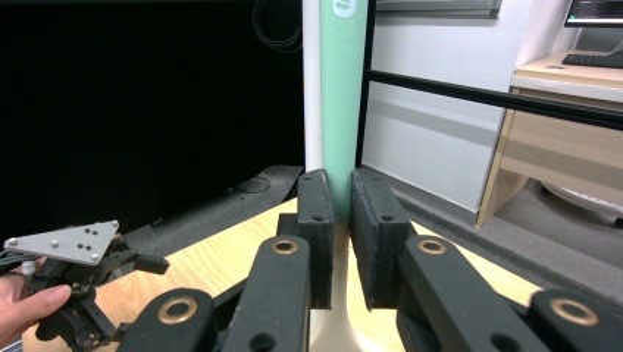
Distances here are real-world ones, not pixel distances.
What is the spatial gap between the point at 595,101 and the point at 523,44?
0.312 metres

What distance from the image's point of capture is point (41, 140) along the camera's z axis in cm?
108.0

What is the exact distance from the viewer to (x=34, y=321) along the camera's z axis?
29.8cm

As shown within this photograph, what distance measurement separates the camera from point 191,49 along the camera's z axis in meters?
1.297

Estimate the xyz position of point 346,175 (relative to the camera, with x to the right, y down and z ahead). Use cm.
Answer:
(1.1, 0.0, 9.9)

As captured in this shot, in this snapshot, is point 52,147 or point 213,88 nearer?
point 52,147

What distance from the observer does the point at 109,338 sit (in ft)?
1.020

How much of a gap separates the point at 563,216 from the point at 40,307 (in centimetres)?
194.9

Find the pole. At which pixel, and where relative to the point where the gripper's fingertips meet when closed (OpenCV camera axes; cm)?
[312,81], offset (-0.8, -5.1, 3.7)

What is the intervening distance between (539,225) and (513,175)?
0.259 m

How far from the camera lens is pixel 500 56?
3.960ft

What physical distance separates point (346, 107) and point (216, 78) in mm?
1460

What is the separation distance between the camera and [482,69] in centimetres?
127.1

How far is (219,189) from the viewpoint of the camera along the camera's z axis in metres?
1.676

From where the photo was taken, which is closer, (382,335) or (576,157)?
(382,335)

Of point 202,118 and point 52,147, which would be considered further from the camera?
point 202,118

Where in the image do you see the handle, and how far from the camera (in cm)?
(341, 94), 8.9 cm

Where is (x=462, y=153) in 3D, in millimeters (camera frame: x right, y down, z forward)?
(691, -103, 1456)

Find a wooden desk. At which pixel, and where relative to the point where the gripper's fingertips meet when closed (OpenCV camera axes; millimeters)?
(559, 138), offset (909, -144, 1060)

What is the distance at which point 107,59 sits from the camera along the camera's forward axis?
1.117 m
